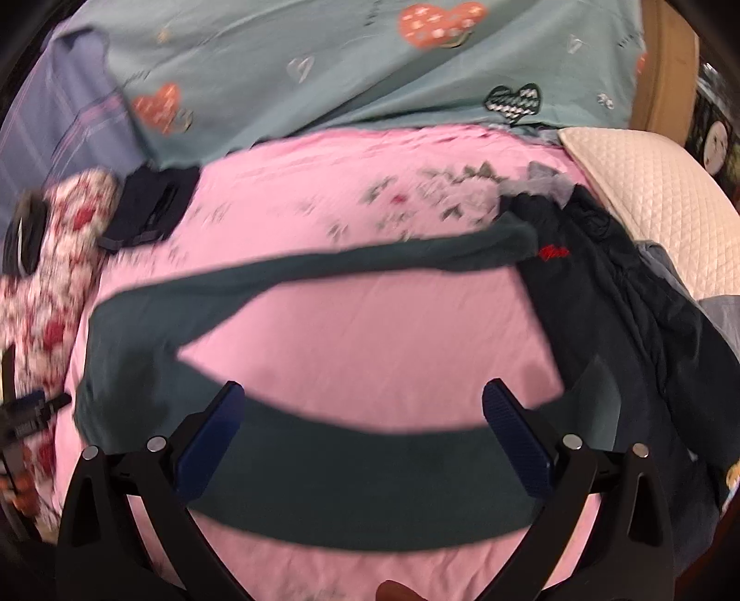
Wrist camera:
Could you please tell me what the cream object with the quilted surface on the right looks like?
A quilted pillow or cushion

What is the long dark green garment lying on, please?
A pink floral bedsheet

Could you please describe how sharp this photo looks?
The photo is somewhat soft and slightly blurry.

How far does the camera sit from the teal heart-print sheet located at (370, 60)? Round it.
Roughly 0.37 metres

